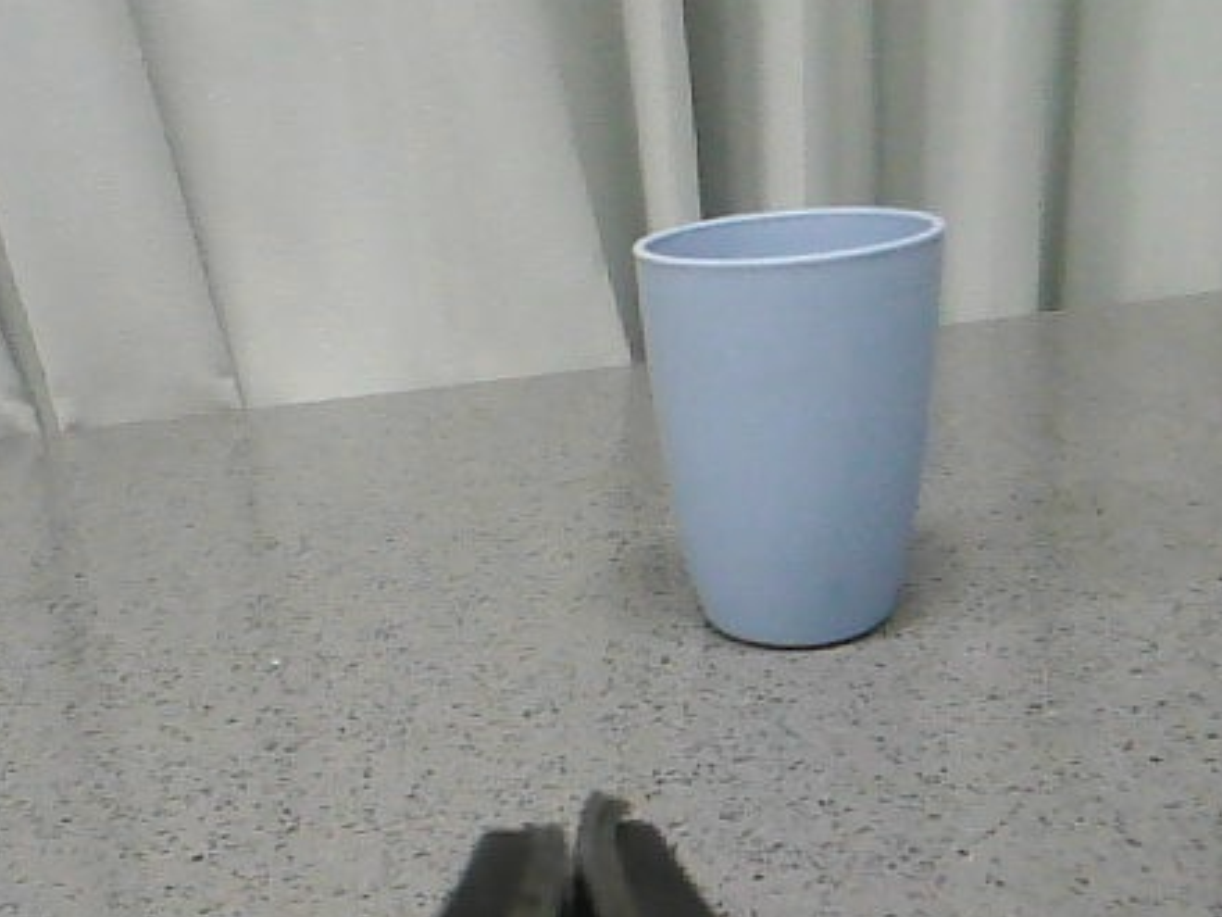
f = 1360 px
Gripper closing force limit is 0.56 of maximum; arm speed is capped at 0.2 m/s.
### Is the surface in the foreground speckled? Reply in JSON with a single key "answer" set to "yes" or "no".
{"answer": "yes"}

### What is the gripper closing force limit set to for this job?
The gripper closing force limit is 0.56 of maximum.

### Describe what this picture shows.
A light blue cup stands upright on a speckled grey surface in front of a pale curtain, with the dark tips of a gripper at the bottom edge.

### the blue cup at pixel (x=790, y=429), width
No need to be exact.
about 66 mm

